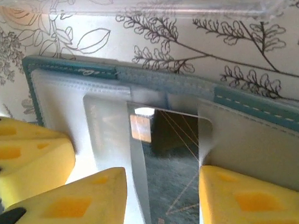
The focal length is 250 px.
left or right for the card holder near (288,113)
right
